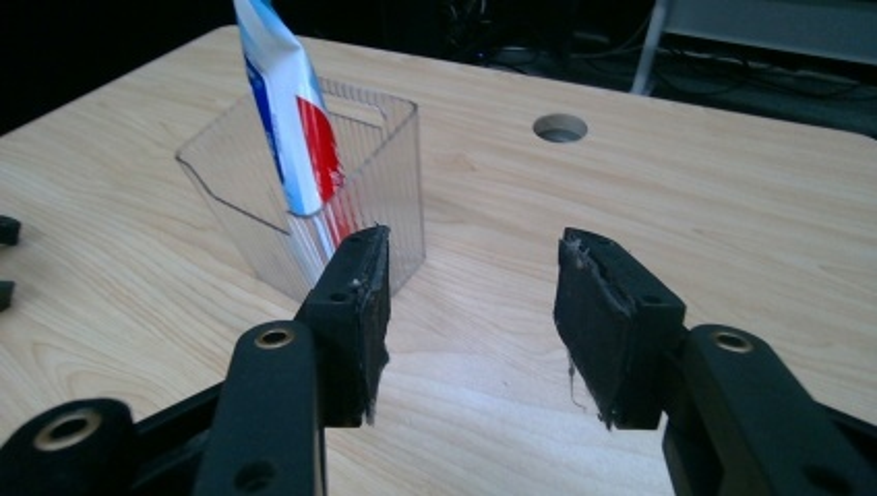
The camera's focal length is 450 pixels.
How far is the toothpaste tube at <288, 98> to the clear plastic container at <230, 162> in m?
The distance of the toothpaste tube at <288, 98> from the clear plastic container at <230, 162> is about 0.057 m.
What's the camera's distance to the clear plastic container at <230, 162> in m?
The range from the camera to the clear plastic container at <230, 162> is 0.273 m.
